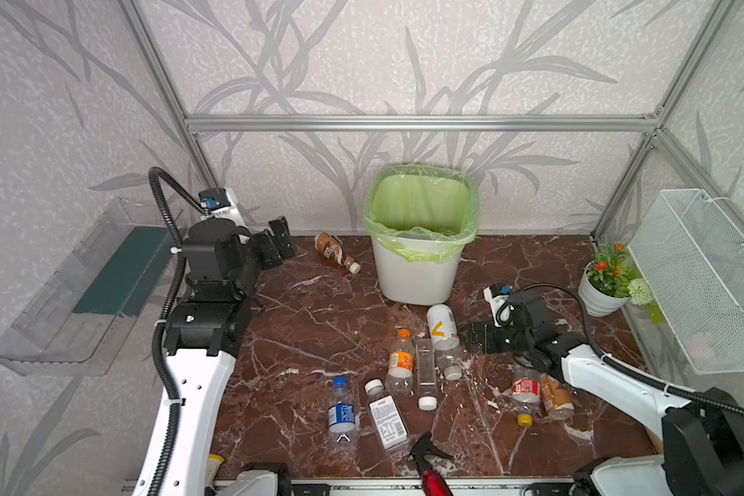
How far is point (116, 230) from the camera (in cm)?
76.4
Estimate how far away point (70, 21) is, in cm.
66.5
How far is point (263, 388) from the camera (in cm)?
91.0
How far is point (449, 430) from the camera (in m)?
0.846
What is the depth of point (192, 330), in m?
0.451
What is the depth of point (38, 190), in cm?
60.1
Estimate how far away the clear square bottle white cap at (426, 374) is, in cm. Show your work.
Edge pixels: (424, 337), (428, 412)
Actual span ≈ 17.5 cm
Span in pixels = √((428 − 424)² + (412 − 337)²) = 75 px
Focal length ≈ 380 px
Distance = focal length × actual span / span in pixels = 380 × 17.5 / 75 = 88.7 cm
